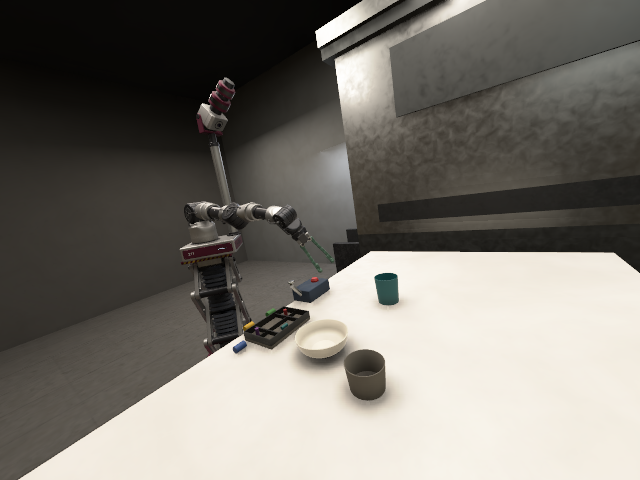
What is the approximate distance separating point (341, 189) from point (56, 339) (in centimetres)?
432.6

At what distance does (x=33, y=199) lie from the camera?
330.2 cm

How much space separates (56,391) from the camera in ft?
6.89

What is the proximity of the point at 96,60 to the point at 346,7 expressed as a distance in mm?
3442

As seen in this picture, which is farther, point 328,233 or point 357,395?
point 328,233

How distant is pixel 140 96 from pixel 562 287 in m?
5.82

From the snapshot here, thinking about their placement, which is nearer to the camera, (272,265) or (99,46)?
(99,46)

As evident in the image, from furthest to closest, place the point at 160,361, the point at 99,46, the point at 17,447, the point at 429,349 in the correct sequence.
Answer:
the point at 99,46
the point at 160,361
the point at 17,447
the point at 429,349

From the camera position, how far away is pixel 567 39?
4.219 feet

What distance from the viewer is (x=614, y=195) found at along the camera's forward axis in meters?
1.33

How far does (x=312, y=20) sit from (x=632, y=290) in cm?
414.6

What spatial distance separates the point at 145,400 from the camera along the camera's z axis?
588 mm

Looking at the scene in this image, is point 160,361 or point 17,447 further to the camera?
point 160,361

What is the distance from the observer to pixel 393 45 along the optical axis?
176.2cm

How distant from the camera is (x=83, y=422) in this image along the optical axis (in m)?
1.71

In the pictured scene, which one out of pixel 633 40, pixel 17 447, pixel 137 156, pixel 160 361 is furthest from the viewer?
pixel 137 156

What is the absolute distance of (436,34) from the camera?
62.65 inches

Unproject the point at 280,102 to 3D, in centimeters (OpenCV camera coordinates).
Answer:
(-69.2, -240.8, 440.0)

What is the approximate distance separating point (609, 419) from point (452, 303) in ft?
1.40

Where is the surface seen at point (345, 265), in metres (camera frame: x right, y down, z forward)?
(0.358, 0.358, 3.524)

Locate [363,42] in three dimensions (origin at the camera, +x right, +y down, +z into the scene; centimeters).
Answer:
(32.2, -146.2, 185.9)

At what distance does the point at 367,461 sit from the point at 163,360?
101.01 inches

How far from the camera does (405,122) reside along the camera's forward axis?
1833 mm
